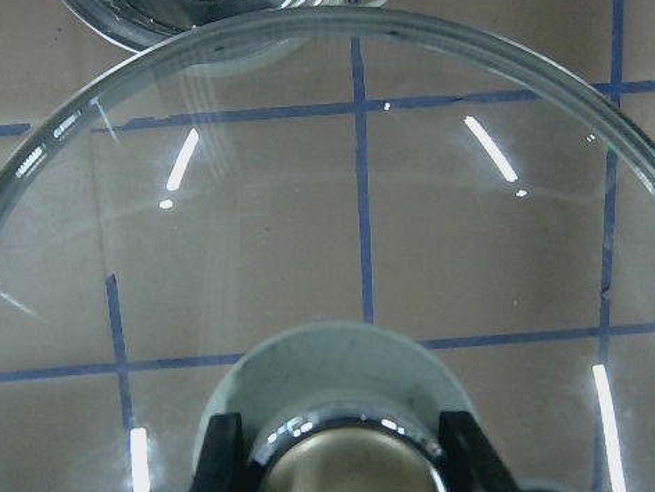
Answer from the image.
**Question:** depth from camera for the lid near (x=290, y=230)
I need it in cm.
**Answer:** 59.3

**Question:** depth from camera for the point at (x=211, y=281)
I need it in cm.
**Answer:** 56.3

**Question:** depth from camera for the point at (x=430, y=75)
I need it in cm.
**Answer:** 53.0

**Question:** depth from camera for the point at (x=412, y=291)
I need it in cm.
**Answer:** 62.9

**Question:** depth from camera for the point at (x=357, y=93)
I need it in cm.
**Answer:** 54.4

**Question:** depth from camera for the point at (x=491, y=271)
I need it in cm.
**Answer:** 63.0

